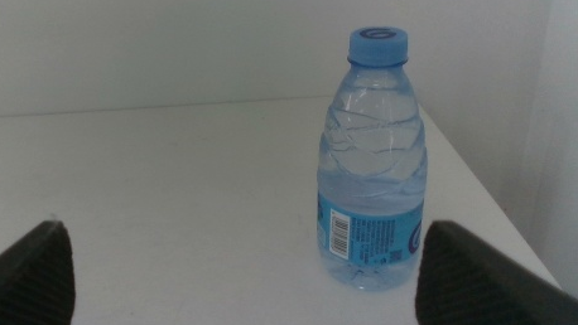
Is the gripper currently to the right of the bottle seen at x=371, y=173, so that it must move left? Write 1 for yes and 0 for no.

0

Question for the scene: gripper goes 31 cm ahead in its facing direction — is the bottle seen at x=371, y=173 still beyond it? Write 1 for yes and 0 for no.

0

